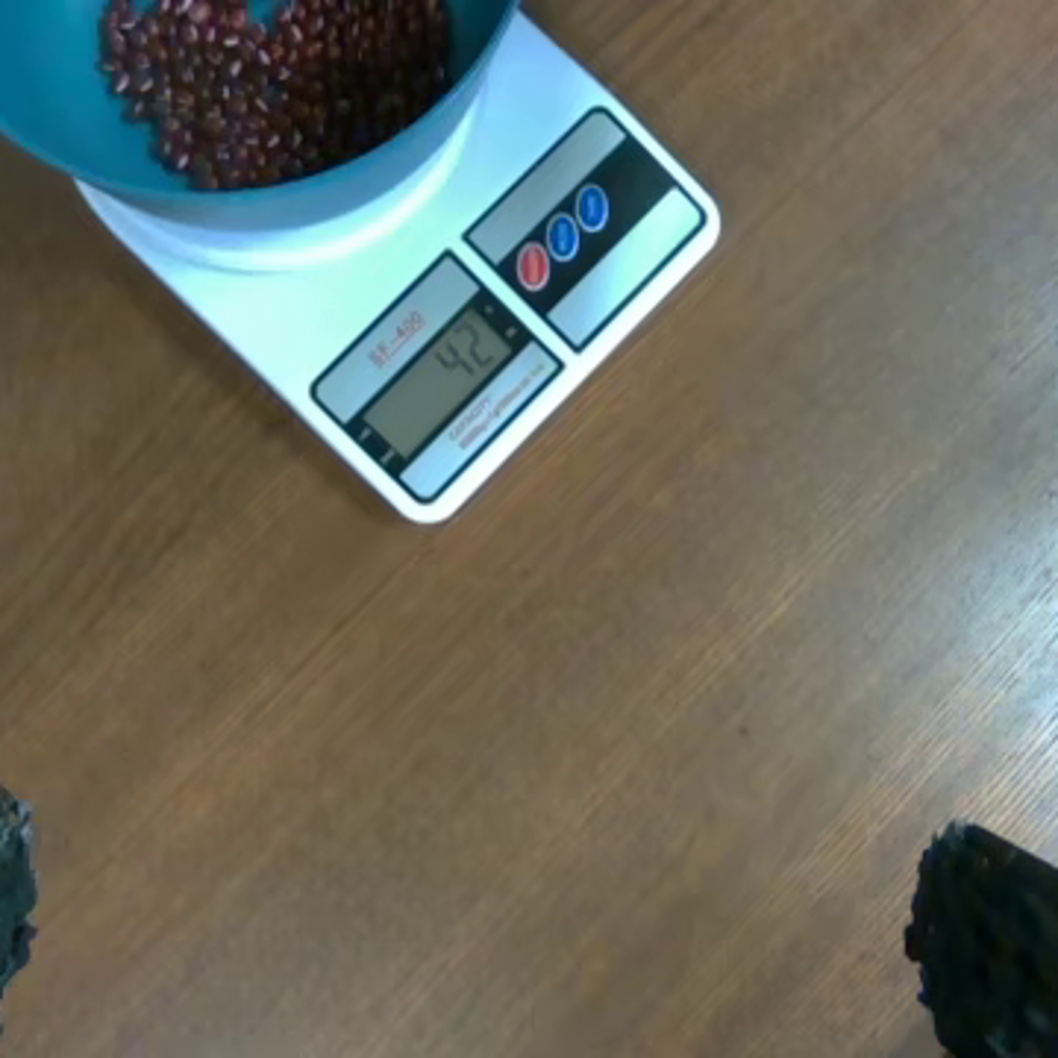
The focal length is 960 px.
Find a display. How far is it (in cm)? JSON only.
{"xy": [471, 351], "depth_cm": 32.0}
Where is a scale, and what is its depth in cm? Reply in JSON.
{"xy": [424, 312], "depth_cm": 31.8}
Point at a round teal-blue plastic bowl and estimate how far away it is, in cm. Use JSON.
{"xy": [13, 45], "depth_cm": 27.6}
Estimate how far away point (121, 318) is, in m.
0.337
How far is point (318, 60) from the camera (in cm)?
30.3
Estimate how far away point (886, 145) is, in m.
0.349
